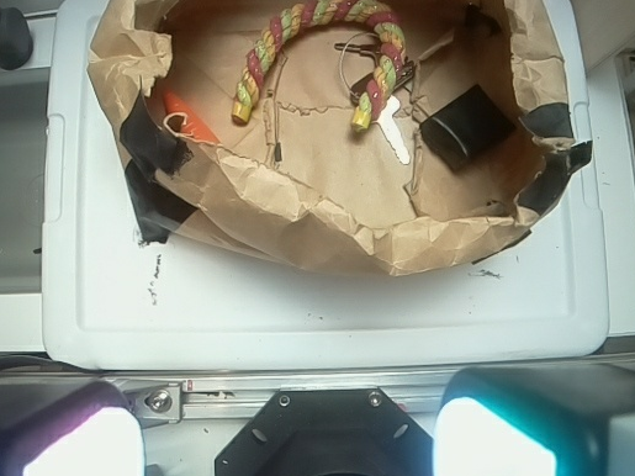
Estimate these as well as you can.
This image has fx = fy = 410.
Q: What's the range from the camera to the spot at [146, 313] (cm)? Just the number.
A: 27.8
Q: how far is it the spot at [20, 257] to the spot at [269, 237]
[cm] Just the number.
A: 23.0
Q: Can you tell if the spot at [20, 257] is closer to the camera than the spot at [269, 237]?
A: nope
